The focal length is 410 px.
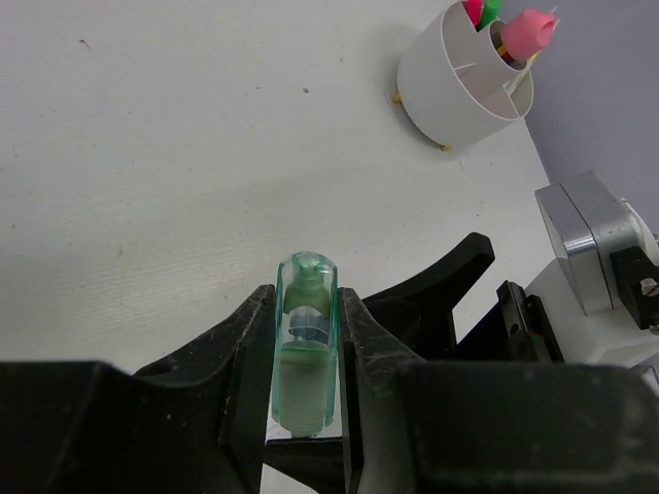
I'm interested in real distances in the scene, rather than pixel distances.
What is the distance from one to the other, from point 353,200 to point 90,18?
0.939 ft

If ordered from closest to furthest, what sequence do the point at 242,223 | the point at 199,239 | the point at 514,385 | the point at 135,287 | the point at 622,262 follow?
the point at 514,385 < the point at 622,262 < the point at 135,287 < the point at 199,239 < the point at 242,223

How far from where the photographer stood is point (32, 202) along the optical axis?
28.8 centimetres

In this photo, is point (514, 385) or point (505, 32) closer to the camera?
point (514, 385)

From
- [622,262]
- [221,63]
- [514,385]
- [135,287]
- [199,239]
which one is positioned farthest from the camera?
[221,63]

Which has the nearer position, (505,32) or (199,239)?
(199,239)

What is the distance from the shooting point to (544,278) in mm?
186

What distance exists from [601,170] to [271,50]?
0.525m

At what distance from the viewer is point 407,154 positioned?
0.485 meters

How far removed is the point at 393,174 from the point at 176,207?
24.8 centimetres

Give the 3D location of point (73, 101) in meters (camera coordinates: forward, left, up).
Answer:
(0.317, 0.197, 0.119)

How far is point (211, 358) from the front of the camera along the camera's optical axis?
0.269 feet

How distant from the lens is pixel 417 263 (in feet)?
1.484

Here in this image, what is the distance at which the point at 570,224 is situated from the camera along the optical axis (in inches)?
5.61

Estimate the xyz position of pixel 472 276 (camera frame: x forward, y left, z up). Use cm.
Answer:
(20.9, -7.8, -1.3)

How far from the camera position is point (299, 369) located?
0.160 meters

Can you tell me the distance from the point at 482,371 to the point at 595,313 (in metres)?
0.149

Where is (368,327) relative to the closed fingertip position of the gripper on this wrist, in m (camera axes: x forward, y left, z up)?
(-0.048, -0.017, -0.003)

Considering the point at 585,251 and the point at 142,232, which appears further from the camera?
the point at 142,232

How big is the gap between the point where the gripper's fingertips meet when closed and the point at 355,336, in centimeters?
5.5

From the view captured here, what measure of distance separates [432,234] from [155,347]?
12.64 inches

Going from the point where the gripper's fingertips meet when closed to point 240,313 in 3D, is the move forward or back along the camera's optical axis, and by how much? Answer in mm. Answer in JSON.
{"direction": "back", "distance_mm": 36}

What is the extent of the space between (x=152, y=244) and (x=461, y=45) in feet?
1.243

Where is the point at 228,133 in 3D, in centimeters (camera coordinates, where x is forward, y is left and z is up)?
(37.6, 8.7, 11.0)

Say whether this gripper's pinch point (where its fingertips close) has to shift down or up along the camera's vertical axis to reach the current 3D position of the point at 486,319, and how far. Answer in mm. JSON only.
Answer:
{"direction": "down", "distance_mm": 20}

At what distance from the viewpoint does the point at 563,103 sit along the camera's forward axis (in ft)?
2.069

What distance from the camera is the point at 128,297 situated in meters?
0.304
